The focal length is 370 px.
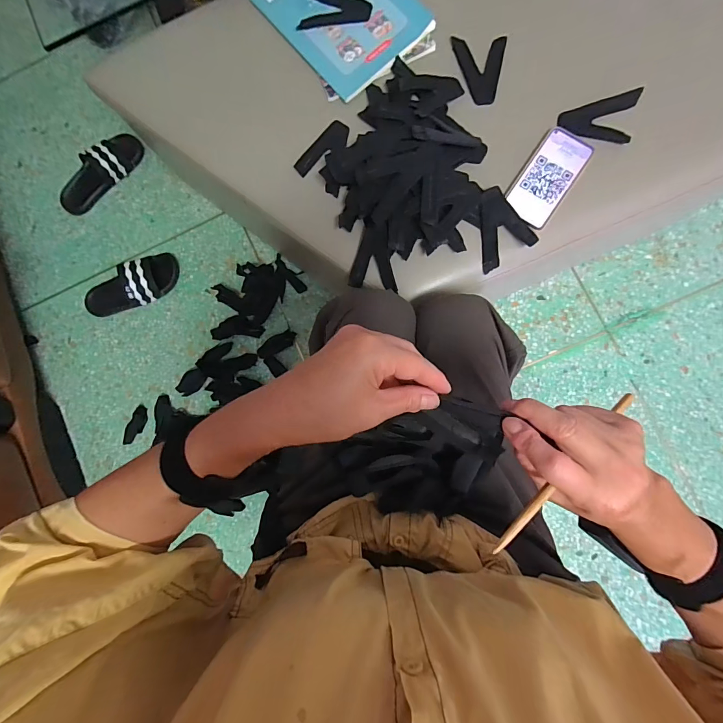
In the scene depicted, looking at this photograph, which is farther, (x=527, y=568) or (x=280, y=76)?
(x=280, y=76)

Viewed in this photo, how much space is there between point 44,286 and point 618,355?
4.791 feet

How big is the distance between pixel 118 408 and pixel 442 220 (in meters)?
0.90

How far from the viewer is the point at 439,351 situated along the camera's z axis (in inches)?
18.22

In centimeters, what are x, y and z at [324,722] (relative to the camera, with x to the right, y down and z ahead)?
(-1.8, 17.6, 17.8)

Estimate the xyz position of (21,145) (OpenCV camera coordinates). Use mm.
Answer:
(-922, -585, 990)

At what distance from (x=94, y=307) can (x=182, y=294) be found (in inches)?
8.70

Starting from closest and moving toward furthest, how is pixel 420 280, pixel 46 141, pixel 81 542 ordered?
pixel 81 542
pixel 420 280
pixel 46 141

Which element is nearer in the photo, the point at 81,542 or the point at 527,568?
the point at 81,542

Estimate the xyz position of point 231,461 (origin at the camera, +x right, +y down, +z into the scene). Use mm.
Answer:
(-84, 64, 236)

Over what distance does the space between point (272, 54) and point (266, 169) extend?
184 mm

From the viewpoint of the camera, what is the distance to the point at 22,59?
1.06 m

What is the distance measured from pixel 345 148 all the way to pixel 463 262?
255 millimetres

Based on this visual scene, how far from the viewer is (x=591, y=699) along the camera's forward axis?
0.20m

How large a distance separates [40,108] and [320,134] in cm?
98.3

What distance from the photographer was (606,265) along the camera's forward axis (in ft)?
2.91

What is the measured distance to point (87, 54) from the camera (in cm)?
103.7

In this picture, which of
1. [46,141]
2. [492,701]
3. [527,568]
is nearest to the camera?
[492,701]

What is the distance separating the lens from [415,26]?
1.878ft

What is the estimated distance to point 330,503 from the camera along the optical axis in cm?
41.6

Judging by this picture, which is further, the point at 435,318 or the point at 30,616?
the point at 435,318

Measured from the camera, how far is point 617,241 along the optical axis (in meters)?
0.88

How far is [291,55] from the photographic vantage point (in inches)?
22.93
